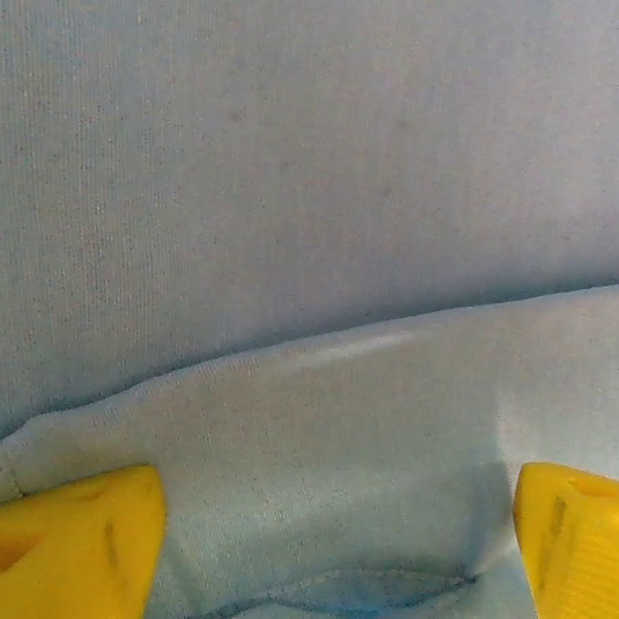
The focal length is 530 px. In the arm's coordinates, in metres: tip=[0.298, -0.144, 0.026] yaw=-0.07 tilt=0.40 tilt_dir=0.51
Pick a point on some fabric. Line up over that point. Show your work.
Fabric: at (341, 466)
Spot straight below the gripper: (330, 482)
Gap right in the picture ~ 0.002 m
Gap up in the picture ~ 0.002 m
Picture right, in the arm's axes = (cos(yaw), sin(yaw)) = (cos(-0.07), sin(-0.07)) = (0.998, -0.070)
Picture up, in the arm's axes = (-sin(yaw), cos(yaw)) = (0.070, 0.998)
Move = gap right * picture right + gap up * picture up = 0.002 * (0.998, -0.070) + 0.002 * (0.070, 0.998) = (0.002, 0.002) m
Goal = tip + move = (0.298, -0.144) + (0.002, 0.002) = (0.300, -0.142) m
Length of the move = sqrt(0.002**2 + 0.002**2) = 0.003 m
Lined up already (within 0.02 m)? 0.003 < 0.02, so yes
